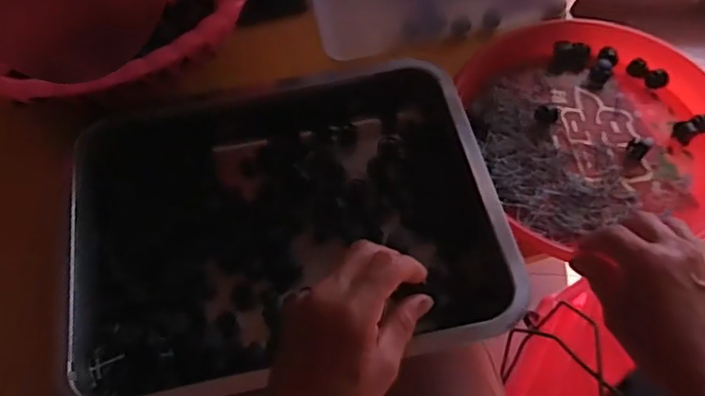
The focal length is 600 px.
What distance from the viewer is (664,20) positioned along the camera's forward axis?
1249 millimetres

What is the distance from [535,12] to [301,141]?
0.266 meters

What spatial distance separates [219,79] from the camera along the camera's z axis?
20.13 inches

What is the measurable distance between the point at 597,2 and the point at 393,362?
1.132 meters

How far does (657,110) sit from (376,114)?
24.5 cm

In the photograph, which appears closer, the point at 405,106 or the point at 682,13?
the point at 405,106

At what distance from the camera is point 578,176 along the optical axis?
486 mm

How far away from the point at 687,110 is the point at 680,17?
874 millimetres

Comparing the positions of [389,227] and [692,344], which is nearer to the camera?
[692,344]

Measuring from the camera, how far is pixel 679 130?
50.1cm

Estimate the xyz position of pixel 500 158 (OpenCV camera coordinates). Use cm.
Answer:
(12.0, -3.2, 48.9)

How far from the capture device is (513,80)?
1.744ft

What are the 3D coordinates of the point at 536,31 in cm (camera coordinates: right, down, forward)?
(16.5, -14.9, 53.9)

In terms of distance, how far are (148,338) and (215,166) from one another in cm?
14.6

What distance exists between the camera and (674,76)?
1.722ft

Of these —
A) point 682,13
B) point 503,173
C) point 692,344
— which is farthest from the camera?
point 682,13

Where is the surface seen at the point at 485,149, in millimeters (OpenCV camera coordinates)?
(109, -40, 494)

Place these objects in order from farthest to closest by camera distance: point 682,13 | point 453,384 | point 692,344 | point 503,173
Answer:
point 682,13
point 503,173
point 453,384
point 692,344

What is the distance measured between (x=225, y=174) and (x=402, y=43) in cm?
21.5

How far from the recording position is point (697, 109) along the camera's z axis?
51.3cm

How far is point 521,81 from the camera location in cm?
53.3

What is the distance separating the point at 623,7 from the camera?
1242mm
